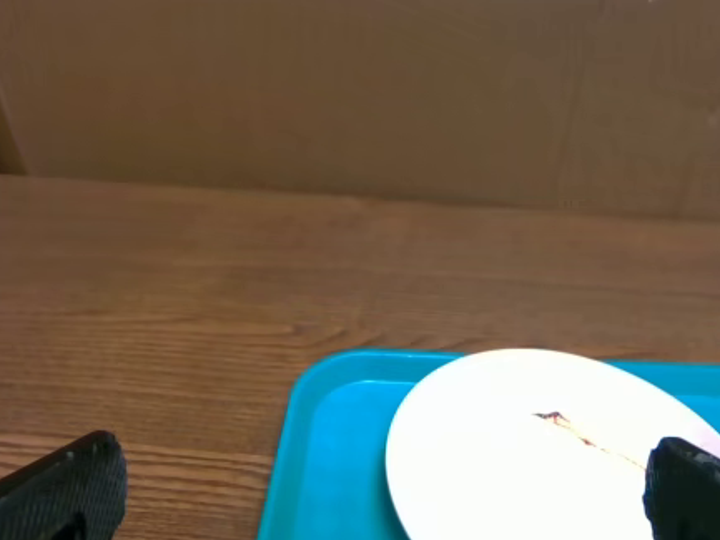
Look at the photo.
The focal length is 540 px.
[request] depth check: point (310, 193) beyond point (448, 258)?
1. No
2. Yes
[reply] 2. Yes
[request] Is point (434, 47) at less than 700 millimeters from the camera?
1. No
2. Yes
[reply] 2. Yes
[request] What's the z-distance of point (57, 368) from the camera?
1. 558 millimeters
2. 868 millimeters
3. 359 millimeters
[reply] 3. 359 millimeters
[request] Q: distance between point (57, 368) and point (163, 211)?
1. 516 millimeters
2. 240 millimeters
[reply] 2. 240 millimeters
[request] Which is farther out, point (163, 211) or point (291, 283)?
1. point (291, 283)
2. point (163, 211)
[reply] 2. point (163, 211)
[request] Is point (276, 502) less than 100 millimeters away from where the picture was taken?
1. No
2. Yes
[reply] 1. No
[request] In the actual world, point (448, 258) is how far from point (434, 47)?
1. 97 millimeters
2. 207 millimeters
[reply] 2. 207 millimeters
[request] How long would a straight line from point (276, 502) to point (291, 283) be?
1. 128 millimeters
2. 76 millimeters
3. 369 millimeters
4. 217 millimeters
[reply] 4. 217 millimeters
